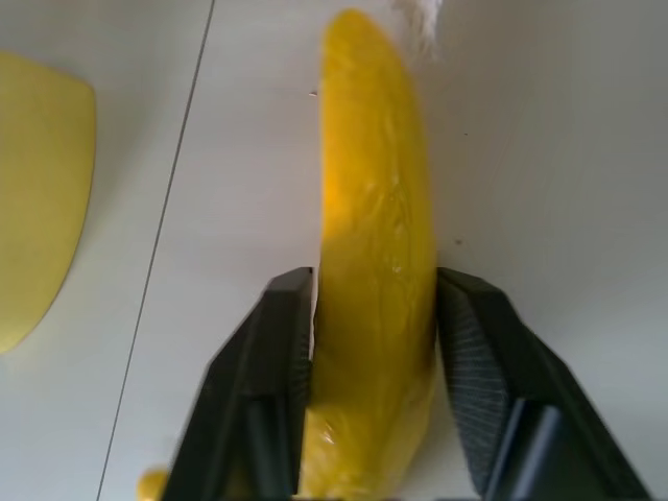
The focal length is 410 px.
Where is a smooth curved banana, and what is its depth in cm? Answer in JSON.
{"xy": [375, 261], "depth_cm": 8.1}
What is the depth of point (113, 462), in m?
0.154
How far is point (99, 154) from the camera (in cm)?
16.7
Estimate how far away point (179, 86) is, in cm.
14.7
